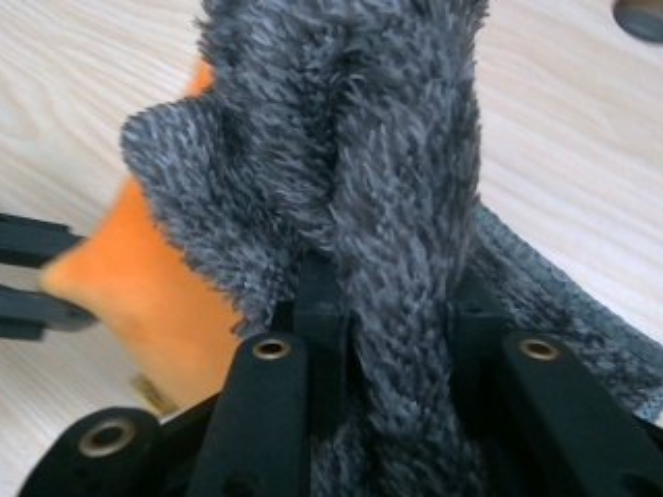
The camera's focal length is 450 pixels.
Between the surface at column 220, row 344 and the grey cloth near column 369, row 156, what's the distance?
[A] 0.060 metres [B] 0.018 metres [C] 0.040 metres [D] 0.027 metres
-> A
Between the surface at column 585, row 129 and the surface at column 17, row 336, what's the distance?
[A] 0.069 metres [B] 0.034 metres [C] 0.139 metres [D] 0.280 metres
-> D
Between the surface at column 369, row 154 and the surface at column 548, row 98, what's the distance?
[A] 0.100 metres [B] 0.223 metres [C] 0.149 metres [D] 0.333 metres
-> B
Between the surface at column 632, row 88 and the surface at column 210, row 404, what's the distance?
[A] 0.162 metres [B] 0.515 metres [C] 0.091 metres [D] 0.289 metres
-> D
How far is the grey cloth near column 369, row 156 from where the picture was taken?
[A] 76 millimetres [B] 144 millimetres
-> A
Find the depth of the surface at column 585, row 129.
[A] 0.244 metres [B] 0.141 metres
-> A
